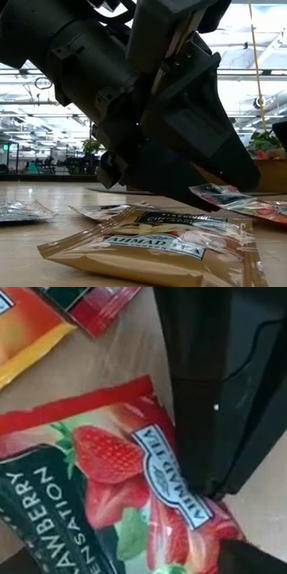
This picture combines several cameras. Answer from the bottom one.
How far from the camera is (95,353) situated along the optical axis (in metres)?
0.146

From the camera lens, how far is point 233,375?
12.5 cm

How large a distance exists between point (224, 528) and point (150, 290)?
0.092 m

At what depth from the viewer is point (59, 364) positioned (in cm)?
13.8

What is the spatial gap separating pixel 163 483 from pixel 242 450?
0.025 metres

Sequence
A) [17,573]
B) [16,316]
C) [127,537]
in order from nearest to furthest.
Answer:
1. [17,573]
2. [127,537]
3. [16,316]

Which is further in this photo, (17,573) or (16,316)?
(16,316)

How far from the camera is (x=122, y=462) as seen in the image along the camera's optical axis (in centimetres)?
11.9

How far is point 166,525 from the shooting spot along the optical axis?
117 mm

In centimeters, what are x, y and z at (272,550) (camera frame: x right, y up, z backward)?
(4.0, -3.8, -14.5)

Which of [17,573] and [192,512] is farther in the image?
[192,512]

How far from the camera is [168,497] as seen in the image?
123 mm

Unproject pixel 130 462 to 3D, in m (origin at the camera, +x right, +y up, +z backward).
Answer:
(-0.004, -0.009, -0.121)

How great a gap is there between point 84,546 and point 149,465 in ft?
0.109

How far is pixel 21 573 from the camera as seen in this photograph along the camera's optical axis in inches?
3.21

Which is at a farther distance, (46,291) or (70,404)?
(46,291)

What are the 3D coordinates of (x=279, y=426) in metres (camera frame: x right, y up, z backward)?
(0.037, 0.001, -0.132)

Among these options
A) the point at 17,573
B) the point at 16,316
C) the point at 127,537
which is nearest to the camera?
the point at 17,573

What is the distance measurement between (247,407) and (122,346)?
48 millimetres

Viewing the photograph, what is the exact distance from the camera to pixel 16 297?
13.7 centimetres

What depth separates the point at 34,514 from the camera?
9.7 cm
